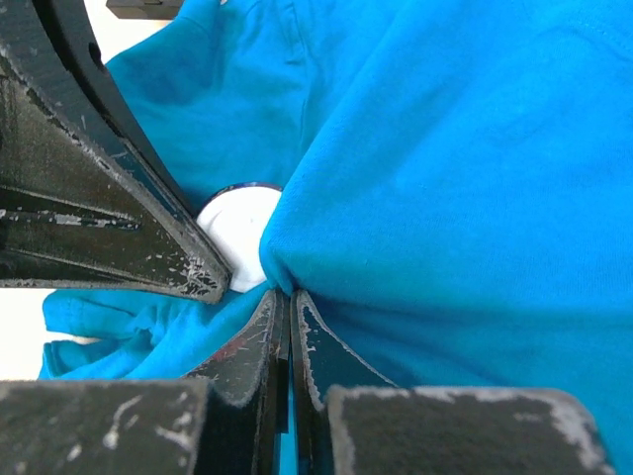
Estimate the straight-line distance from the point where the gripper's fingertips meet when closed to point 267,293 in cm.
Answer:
1.4

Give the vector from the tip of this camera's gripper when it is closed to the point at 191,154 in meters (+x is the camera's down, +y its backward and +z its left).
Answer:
(-0.057, -0.036, 0.045)

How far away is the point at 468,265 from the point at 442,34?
3.53 inches

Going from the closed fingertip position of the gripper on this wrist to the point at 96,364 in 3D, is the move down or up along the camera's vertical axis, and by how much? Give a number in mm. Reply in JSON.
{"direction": "down", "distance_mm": 26}

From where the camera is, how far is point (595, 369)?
0.433 feet

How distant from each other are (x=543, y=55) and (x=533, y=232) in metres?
0.072

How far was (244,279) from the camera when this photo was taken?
142mm

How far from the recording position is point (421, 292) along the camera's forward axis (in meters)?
0.133

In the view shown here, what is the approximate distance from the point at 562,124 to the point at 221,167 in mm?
131

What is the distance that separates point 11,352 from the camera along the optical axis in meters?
0.195

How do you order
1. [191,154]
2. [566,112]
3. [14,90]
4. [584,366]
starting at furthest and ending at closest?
[191,154] → [566,112] → [584,366] → [14,90]

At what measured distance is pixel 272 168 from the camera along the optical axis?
0.589 feet

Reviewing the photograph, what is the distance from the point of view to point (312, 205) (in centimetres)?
13.5

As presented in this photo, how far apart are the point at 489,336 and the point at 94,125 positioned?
5.22 inches

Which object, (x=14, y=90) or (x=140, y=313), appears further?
(x=140, y=313)

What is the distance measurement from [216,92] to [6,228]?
0.113m

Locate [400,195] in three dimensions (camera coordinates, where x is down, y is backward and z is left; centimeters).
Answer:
(-1.4, -14.4, -2.8)

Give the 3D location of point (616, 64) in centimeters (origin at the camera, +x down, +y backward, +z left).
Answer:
(-6.3, -16.0, -11.0)

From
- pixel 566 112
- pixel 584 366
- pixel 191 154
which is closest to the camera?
pixel 584 366

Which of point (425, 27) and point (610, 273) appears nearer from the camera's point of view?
point (610, 273)

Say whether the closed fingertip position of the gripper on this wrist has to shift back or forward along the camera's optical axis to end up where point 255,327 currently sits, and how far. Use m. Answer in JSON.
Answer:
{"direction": "back", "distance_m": 0.043}

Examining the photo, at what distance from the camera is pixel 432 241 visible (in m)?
0.138

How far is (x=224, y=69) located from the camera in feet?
0.676

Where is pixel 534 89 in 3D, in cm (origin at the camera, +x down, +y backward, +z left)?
(-5.4, -15.8, -7.9)

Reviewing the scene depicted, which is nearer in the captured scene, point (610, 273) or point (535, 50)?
point (610, 273)

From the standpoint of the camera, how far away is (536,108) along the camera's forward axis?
0.512ft

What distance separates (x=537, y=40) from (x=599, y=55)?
2.2cm
